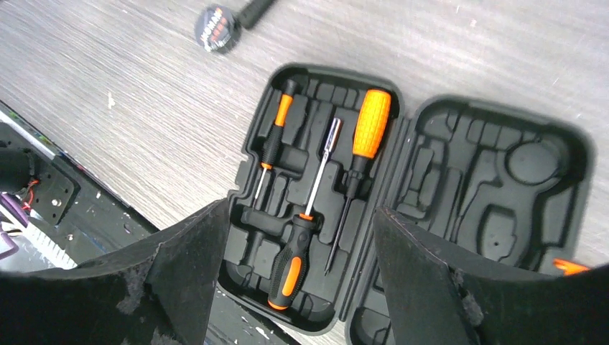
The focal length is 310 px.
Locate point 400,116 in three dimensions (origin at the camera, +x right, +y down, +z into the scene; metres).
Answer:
(0.086, -0.052, 0.282)

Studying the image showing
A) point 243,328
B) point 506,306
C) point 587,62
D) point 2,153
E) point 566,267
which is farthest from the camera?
point 2,153

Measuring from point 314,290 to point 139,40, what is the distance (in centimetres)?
39.3

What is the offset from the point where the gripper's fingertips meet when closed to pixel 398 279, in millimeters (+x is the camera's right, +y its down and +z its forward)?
(35, 20, -42)

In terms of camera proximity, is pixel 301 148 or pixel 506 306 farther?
pixel 301 148

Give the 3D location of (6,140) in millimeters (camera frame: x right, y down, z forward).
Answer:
(-457, -50, 468)

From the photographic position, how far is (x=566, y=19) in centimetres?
27.9

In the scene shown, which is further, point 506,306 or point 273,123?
point 273,123

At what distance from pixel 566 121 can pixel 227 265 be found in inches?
14.11

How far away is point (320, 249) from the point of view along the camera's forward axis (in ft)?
1.020

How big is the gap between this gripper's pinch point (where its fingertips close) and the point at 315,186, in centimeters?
16.0

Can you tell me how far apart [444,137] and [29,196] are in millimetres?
558

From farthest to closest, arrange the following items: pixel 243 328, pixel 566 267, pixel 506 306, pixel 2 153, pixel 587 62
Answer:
1. pixel 2 153
2. pixel 243 328
3. pixel 587 62
4. pixel 566 267
5. pixel 506 306

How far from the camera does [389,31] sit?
323 mm

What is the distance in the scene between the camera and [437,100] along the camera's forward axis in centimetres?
27.5

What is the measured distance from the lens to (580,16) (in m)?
0.276

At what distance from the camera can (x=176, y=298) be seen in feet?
0.295

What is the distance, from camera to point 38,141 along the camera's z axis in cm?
46.2

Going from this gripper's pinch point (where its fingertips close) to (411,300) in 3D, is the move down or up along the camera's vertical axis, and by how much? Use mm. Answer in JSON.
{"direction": "down", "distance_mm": 23}

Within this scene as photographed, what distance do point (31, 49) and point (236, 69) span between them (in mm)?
365

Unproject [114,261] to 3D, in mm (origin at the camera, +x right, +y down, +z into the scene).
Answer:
(-47, 21, 75)

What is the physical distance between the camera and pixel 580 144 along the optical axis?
0.804ft

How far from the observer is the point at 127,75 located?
42.0 centimetres

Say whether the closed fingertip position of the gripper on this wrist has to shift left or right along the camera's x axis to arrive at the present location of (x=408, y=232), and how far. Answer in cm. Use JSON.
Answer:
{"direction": "right", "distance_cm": 3.7}

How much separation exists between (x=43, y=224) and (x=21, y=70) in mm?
247

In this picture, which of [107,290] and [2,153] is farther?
[2,153]

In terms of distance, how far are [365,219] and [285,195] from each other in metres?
0.085
